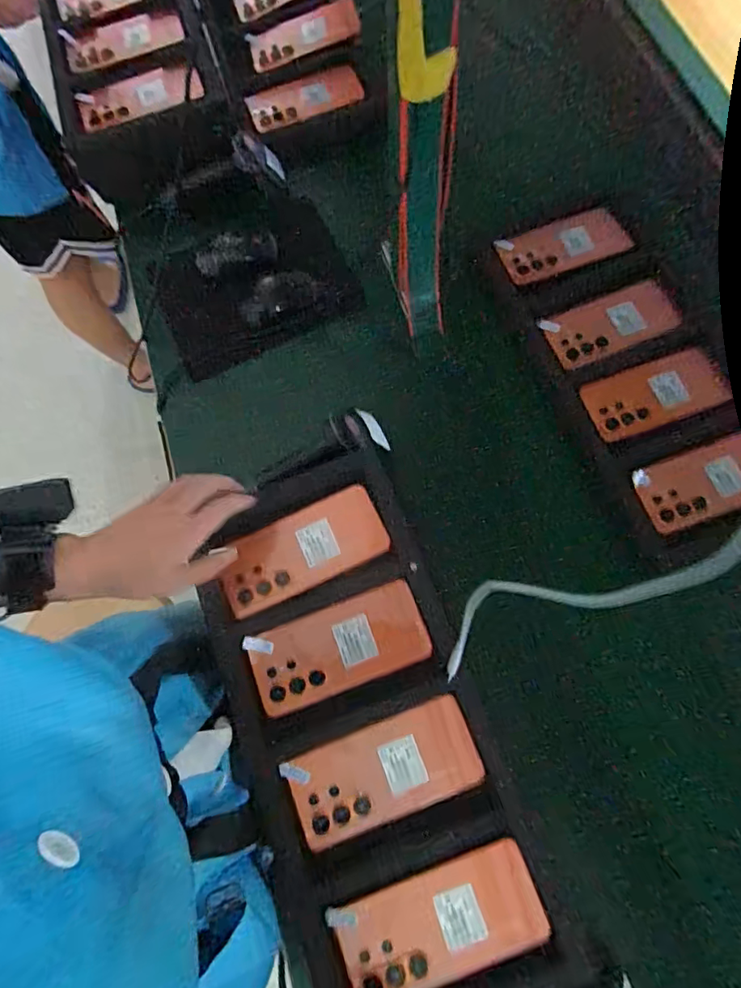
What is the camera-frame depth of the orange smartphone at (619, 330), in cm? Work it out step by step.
Edges: (550, 348), (673, 301)
Physical size across the view ≈ 16.3 cm
Size in the image = √((673 - 550)² + (348 - 301)²) = 132 px
Focal length ≈ 510 px
Distance from the camera = focal length · physical size / size in the image = 510 · 16.3 / 132 = 63.0 cm
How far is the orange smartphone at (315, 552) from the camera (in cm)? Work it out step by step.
Edges: (223, 588), (378, 515)
Physical size across the view ≈ 17.3 cm
Size in the image = √((378 - 223)² + (588 - 515)²) = 171 px
Distance from the camera = focal length · physical size / size in the image = 510 · 17.3 / 171 = 51.6 cm
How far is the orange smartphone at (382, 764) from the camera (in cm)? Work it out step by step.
Edges: (295, 809), (471, 737)
Physical size across the view ≈ 17.1 cm
Size in the image = √((471 - 295)² + (809 - 737)²) = 190 px
Distance from the camera = focal length · physical size / size in the image = 510 · 17.1 / 190 = 45.9 cm
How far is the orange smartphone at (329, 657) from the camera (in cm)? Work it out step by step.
Edges: (255, 682), (421, 616)
Physical size across the view ≈ 17.2 cm
Size in the image = √((421 - 255)² + (682 - 616)²) = 179 px
Distance from the camera = focal length · physical size / size in the image = 510 · 17.2 / 179 = 49.0 cm
